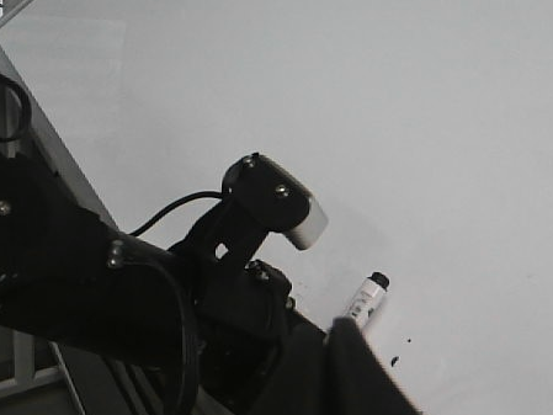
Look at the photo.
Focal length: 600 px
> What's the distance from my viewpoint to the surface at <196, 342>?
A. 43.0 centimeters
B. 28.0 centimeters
B. 28.0 centimeters
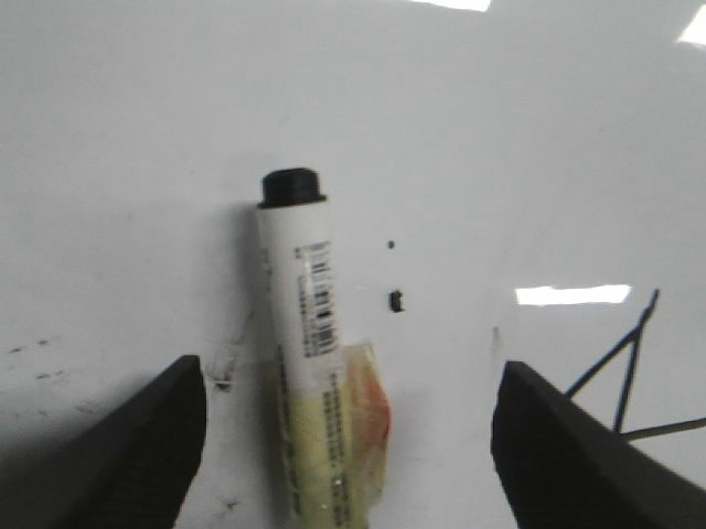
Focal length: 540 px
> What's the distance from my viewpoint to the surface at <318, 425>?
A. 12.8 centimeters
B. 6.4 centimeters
A. 12.8 centimeters
